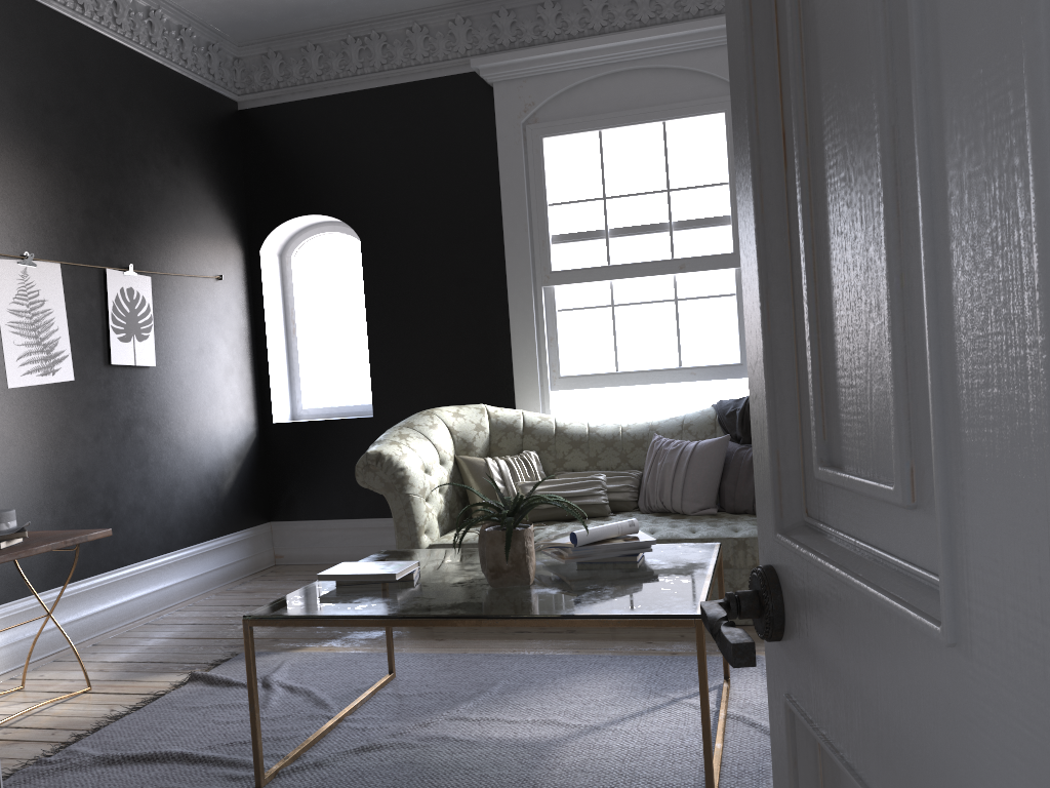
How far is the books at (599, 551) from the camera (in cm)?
341.0
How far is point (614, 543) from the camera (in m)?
3.389
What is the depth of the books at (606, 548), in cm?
339.9
